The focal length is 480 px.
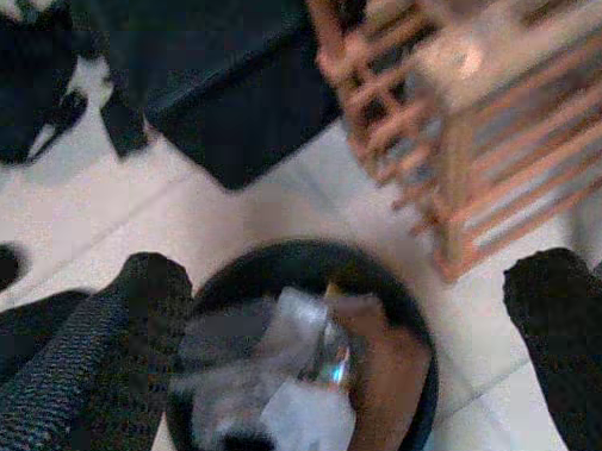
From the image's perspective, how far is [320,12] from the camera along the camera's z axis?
42.1 cm

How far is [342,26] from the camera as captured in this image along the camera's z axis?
1.473 feet

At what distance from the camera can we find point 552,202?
0.588 m

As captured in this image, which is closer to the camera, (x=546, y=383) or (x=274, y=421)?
(x=546, y=383)

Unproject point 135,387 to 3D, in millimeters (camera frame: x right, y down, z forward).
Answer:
(-25, 24, 73)

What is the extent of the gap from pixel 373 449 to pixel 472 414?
0.247 metres

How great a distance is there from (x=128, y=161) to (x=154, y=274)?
80.4 cm

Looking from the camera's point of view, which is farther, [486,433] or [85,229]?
[85,229]

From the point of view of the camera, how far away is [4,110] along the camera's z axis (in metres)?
0.843

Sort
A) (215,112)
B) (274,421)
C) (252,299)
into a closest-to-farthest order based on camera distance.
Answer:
(274,421), (252,299), (215,112)

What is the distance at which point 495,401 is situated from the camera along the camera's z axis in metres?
0.550

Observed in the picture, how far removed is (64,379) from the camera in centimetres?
6.2

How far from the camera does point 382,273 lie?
41.5 centimetres

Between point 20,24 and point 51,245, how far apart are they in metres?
0.420

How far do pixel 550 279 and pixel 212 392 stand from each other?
39.1 cm

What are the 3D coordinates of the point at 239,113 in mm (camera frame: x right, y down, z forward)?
(-79, -143, 621)

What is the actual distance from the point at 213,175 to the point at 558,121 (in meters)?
0.464

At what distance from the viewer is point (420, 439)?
0.357 m

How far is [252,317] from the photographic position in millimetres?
481

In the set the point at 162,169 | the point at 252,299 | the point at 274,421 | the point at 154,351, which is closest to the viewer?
the point at 154,351

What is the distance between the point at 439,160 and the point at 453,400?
348 mm

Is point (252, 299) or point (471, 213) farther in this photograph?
point (252, 299)

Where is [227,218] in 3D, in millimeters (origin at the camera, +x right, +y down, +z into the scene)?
(-112, -11, 742)
